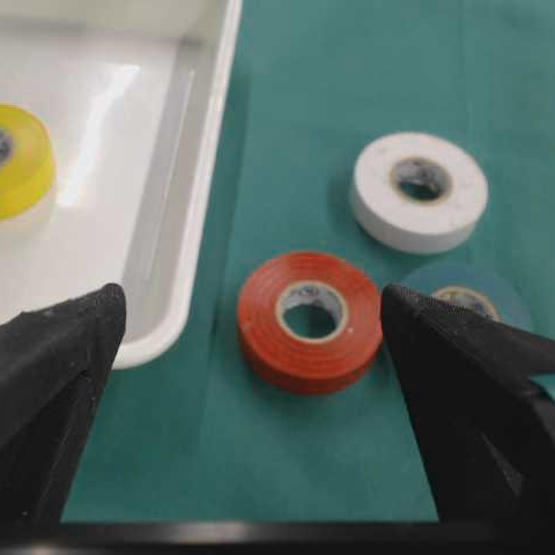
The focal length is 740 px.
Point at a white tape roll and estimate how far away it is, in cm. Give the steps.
Position in the image: (419, 195)
Endpoints: (356, 163), (475, 222)
Span in pixels = √((475 − 356)² + (222 − 163)²) = 133 px
Actual span ≈ 7.4 cm
Distance = focal length × actual span / span in pixels = 740 × 7.4 / 133 = 41.2 cm
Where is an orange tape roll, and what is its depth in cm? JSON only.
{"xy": [303, 364], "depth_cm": 34.7}
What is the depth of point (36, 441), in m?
0.133
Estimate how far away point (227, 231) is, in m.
0.414
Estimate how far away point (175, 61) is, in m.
0.489
